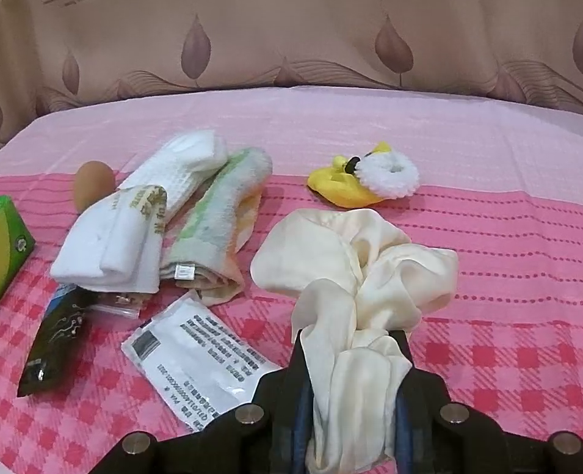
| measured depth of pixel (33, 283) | 0.261m |
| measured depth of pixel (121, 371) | 0.196m |
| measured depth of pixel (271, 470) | 0.068m |
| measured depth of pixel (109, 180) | 0.325m |
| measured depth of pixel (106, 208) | 0.224m |
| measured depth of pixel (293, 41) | 0.436m |
